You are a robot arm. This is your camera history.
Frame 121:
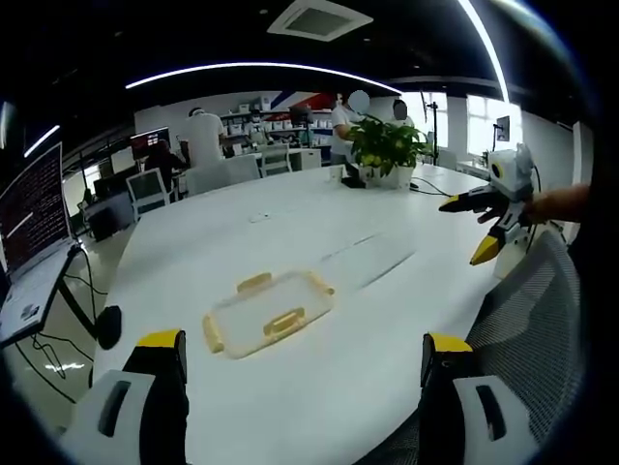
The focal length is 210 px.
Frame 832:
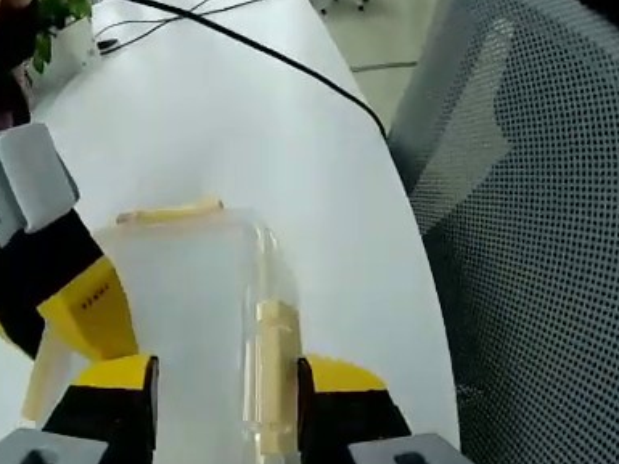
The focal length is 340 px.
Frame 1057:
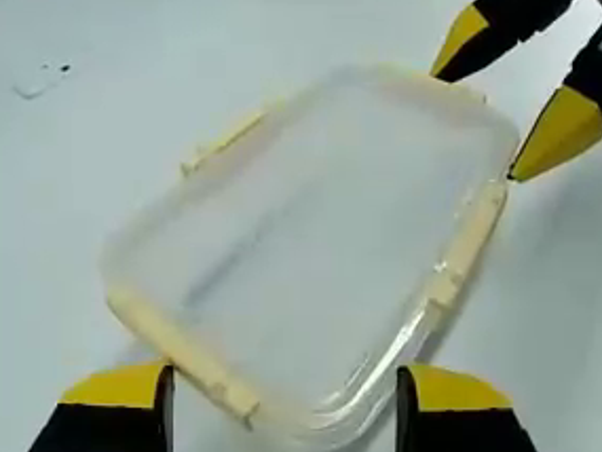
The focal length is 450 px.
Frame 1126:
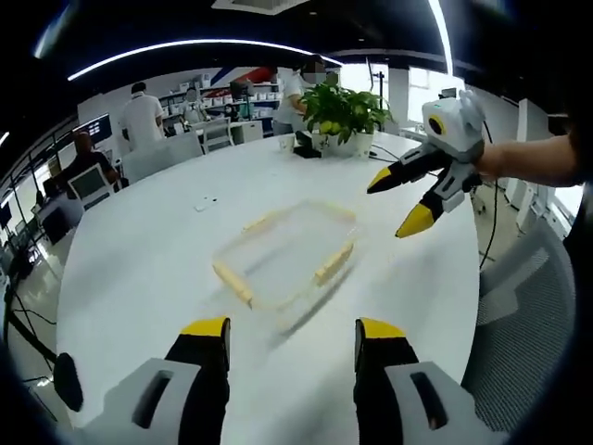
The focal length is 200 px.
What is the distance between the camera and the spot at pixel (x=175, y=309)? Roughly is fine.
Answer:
approx. 21 cm
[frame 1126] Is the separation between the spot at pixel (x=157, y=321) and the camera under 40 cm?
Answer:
yes
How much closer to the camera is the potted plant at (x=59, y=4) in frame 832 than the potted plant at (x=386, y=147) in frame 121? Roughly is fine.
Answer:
33 cm
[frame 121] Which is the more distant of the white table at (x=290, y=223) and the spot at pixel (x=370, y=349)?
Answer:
the white table at (x=290, y=223)
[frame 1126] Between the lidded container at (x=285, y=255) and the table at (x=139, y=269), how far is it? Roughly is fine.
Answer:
approx. 27 cm
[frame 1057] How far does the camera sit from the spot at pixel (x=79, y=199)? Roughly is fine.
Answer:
approx. 27 cm
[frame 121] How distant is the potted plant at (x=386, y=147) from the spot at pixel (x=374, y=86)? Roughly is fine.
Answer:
approx. 662 cm
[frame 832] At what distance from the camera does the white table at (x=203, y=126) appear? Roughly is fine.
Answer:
approx. 34 cm
